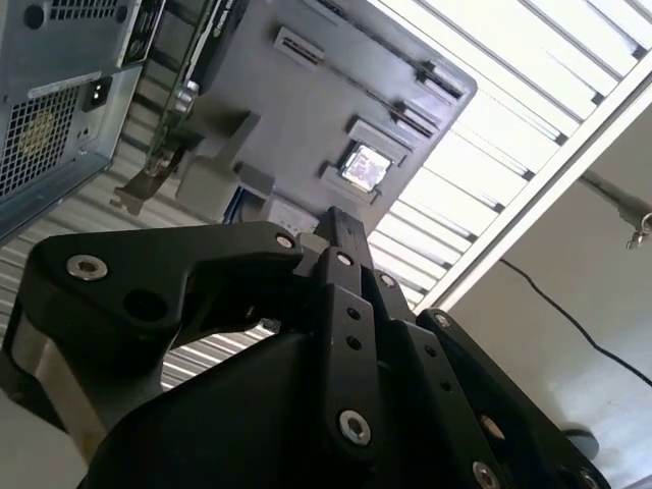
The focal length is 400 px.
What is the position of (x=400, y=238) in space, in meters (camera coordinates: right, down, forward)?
(0.076, -0.005, 0.407)

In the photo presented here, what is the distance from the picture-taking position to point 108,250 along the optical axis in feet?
0.251

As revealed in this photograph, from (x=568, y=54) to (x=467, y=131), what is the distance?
0.094 meters

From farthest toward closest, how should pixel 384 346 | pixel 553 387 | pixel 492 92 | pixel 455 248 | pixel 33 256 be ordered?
pixel 553 387 → pixel 455 248 → pixel 492 92 → pixel 384 346 → pixel 33 256

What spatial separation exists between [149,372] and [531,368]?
166.6 cm

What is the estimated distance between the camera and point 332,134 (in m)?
0.344

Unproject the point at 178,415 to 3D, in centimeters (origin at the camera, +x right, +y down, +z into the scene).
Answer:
(-2.2, 2.5, 5.9)

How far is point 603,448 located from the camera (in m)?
1.835

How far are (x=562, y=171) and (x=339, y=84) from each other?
0.221 meters

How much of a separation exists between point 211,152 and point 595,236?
0.810m

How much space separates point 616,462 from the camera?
6.187 feet

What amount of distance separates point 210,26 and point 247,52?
0.243 ft

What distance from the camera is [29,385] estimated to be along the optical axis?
76 mm

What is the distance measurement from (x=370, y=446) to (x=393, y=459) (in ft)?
0.038

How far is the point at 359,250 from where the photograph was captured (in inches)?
5.34

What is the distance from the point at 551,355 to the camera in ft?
4.614

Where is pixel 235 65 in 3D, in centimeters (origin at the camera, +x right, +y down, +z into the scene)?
(-7.1, -14.1, 31.7)

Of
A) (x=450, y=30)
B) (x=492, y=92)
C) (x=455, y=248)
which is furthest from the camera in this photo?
(x=455, y=248)

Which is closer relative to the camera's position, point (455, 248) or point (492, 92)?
point (492, 92)

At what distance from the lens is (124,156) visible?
0.365 meters

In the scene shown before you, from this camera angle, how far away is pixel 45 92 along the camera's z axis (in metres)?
0.207

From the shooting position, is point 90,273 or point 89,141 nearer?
point 90,273
